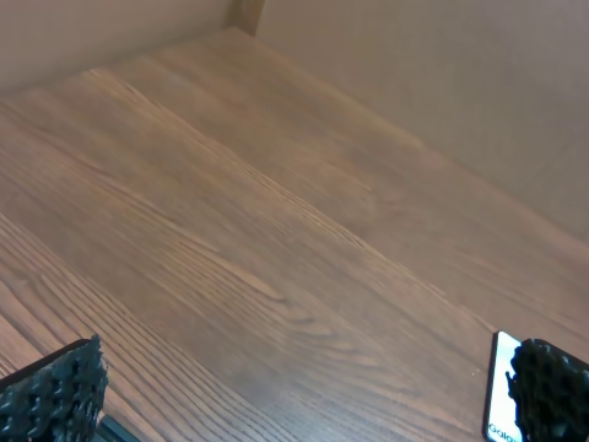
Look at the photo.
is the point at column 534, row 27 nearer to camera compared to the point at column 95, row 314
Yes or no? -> No
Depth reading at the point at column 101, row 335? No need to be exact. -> 37 centimeters
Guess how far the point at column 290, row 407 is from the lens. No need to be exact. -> 38 centimeters
